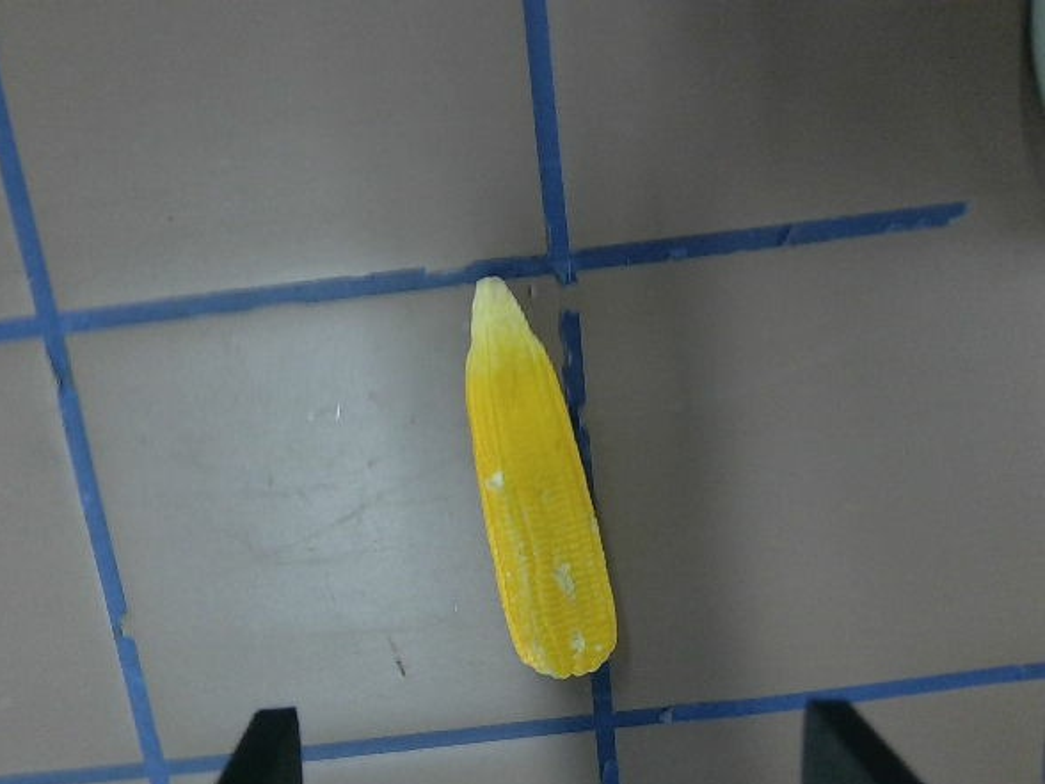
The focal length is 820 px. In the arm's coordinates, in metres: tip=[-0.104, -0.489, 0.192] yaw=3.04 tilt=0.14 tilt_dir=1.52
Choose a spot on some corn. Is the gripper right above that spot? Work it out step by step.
Corn: at (544, 543)
Where the gripper would land: (507, 456)
Error right in the image ≈ 0.016 m
Error up in the image ≈ -0.038 m
Image right, in the arm's axes = (cos(yaw), sin(yaw)) = (cos(3.04), sin(3.04)) = (-0.995, 0.101)
Image up, in the arm's axes = (-sin(yaw), cos(yaw)) = (-0.101, -0.995)
Move = error right × image right + error up × image up = 0.016 × (-0.995, 0.101) + (-0.038) × (-0.101, -0.995) = (-0.012, 0.039) m
Target = tip + move = (-0.104, -0.489) + (-0.012, 0.039) = (-0.116, -0.450) m
Distance to move = √((-0.012)² + 0.039²) = 0.041 m
Lined up (within 0.02 m)? 0.041 ≥ 0.02, so no
